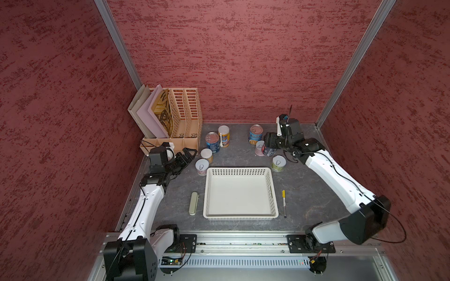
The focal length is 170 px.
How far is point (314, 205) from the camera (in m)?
0.865
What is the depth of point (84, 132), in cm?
65.4
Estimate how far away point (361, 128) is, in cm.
87.5
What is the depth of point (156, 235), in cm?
58.8
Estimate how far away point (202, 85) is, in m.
1.030
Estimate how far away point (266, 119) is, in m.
1.237
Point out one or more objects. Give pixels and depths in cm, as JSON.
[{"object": "yellow capped pen", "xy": [284, 191], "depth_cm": 89.9}, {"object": "pink folder", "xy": [146, 113], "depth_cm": 88.1}, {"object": "yellow black patterned magazine", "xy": [162, 107], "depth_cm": 101.9}, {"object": "beige folder", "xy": [144, 93], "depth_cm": 95.7}, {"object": "beige oblong case", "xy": [194, 196], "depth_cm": 85.7}]
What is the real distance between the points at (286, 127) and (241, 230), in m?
0.531
